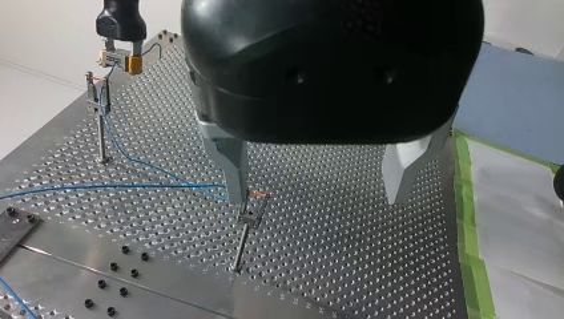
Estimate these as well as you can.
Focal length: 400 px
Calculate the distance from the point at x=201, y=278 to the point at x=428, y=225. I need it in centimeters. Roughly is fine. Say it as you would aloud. Forty-five centimetres
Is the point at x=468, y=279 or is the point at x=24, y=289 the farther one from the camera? The point at x=468, y=279
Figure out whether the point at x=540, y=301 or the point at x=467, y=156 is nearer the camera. The point at x=540, y=301
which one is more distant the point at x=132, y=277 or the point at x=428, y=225 The point at x=428, y=225
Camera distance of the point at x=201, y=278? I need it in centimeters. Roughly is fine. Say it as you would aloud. Fifty-eight centimetres
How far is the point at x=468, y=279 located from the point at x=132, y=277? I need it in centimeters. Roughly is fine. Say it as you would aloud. Fifty-five centimetres
